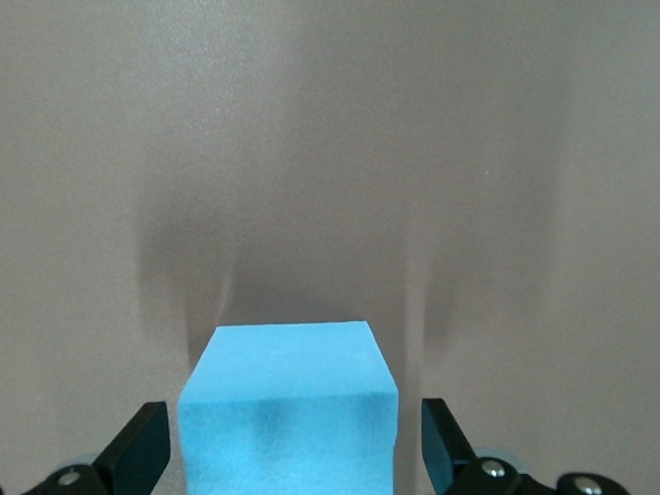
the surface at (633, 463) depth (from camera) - 0.191 meters.
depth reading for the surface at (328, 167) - 0.163 meters.
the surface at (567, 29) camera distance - 0.161 meters.
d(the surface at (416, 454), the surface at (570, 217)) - 0.118 meters.
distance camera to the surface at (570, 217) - 0.172 meters.
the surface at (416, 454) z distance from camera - 0.184 meters.
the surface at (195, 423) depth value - 0.112 meters.
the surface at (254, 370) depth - 0.130 meters.
